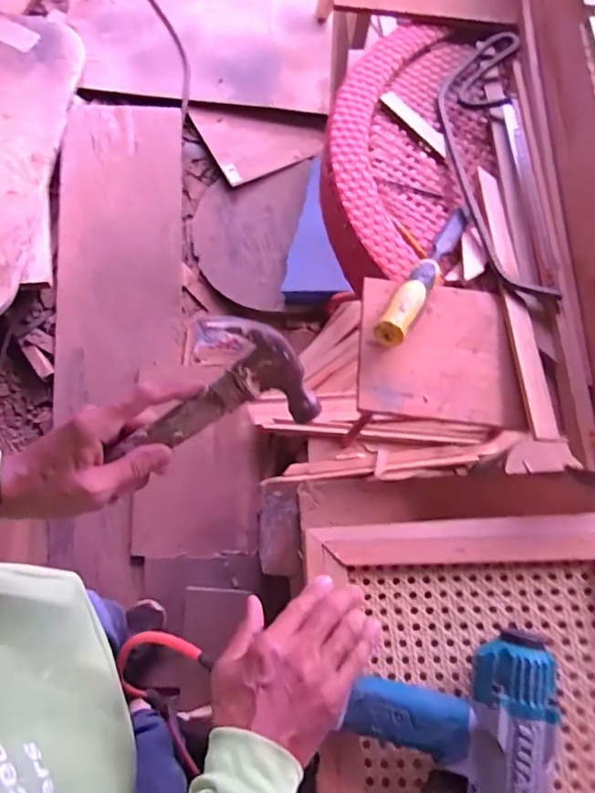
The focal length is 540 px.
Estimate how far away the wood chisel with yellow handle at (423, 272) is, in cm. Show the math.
Edges: (463, 210), (382, 346)
Physical span ≈ 16.9 cm
Apparent span = √((463 - 382)² + (346 - 210)²) = 158 px
Depth = focal length · physical span / apparent span = 540 · 16.9 / 158 = 57.8 cm
